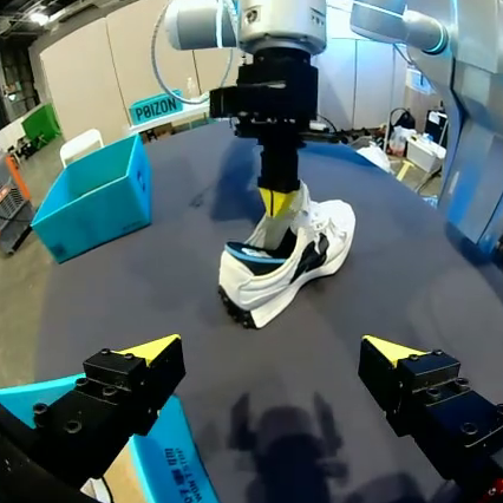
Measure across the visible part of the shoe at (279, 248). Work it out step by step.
Actual size: about 10.9 cm
Endpoints: (259, 222), (306, 281)
Size in pixels = sqrt((306 - 259)^2 + (281 - 222)^2) = 75 px
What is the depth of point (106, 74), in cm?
156.0
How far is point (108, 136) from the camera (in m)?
1.948
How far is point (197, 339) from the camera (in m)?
0.347
